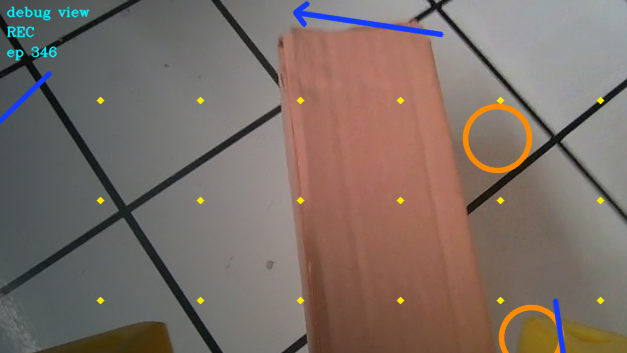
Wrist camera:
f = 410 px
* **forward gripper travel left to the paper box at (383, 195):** 0.020 meters
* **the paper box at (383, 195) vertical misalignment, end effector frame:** Up: 0.027 meters
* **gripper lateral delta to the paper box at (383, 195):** Right: 0.009 meters
